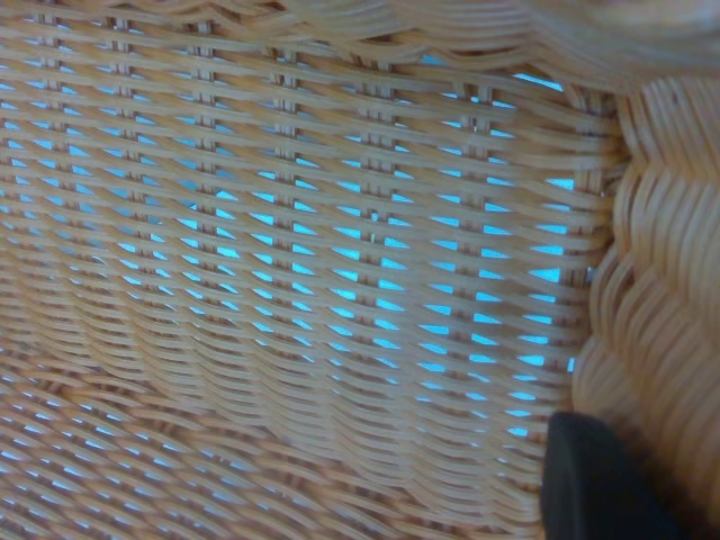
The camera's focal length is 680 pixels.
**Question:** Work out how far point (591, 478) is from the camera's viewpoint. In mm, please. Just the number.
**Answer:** 99

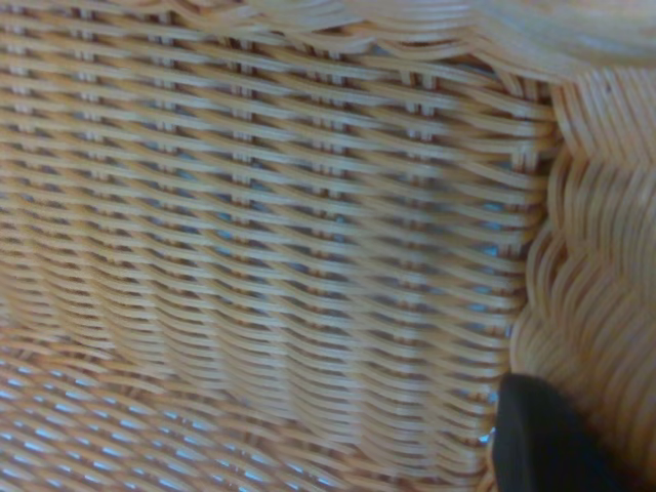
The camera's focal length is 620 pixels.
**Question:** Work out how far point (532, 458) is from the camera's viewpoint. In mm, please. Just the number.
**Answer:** 94

